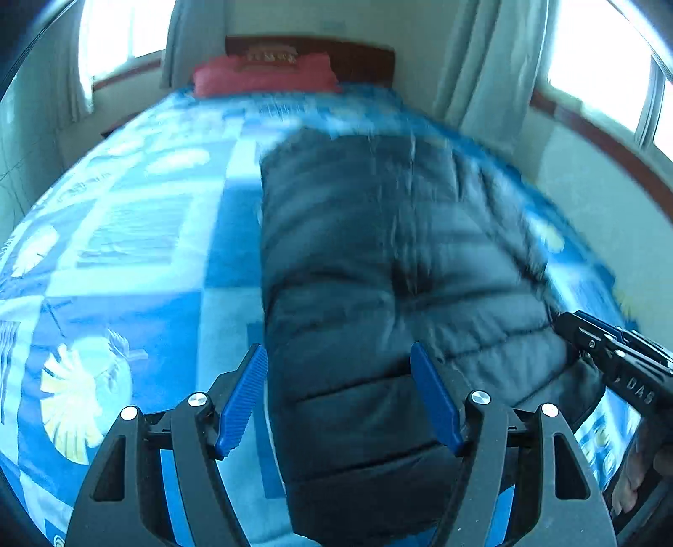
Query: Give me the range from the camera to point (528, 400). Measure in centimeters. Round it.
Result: 11 centimeters or so.
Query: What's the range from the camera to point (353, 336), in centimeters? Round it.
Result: Depth: 13 centimeters.
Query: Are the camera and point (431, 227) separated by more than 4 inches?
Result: Yep
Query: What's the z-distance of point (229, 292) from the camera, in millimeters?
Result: I'd estimate 233 millimeters.
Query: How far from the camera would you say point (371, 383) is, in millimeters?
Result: It's about 114 millimeters away.
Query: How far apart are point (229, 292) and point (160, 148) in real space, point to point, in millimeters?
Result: Somewhere around 502 millimeters.
